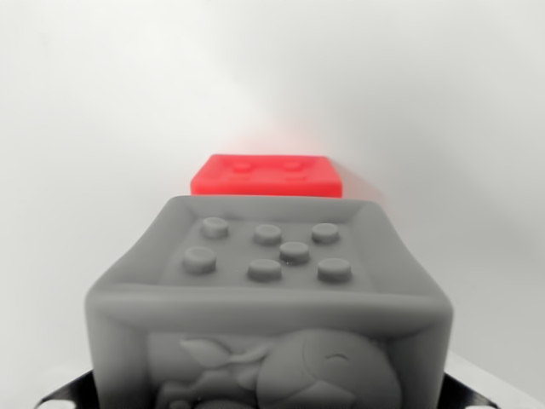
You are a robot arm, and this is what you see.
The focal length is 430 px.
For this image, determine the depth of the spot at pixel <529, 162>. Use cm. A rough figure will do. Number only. 20
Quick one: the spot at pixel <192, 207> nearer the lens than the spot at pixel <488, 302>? yep
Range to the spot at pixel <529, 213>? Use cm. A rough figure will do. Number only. 21
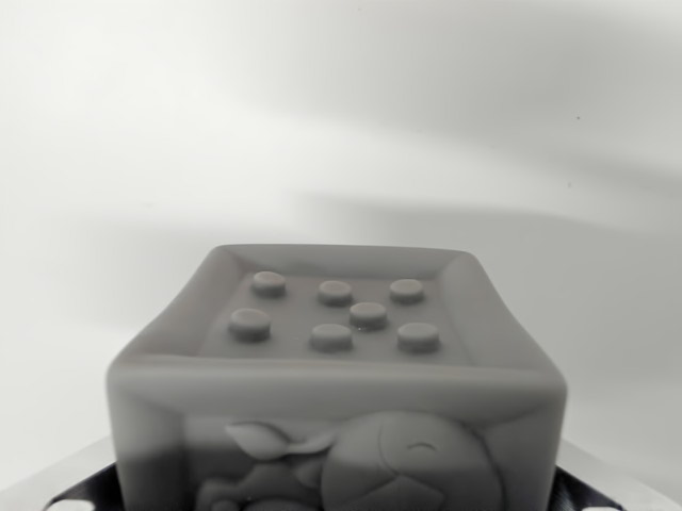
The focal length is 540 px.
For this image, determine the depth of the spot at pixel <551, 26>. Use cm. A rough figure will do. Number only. 16
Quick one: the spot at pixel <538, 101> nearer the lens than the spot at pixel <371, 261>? nope
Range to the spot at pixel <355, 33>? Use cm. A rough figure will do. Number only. 16
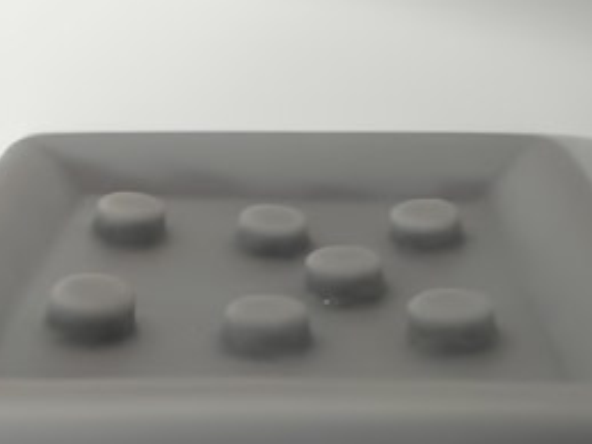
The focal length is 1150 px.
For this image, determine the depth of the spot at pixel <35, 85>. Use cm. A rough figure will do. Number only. 11
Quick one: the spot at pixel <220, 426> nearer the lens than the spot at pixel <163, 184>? yep
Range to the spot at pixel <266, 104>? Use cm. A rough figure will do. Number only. 11
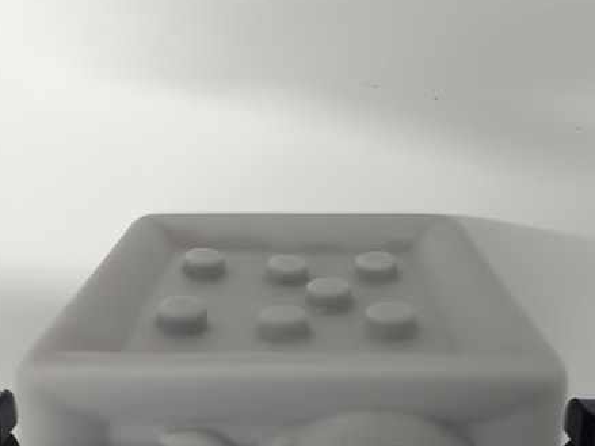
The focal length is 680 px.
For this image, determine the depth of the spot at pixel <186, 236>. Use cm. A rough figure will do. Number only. 11
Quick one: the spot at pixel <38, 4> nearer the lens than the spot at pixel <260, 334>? nope
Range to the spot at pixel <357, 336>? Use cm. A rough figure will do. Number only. 8
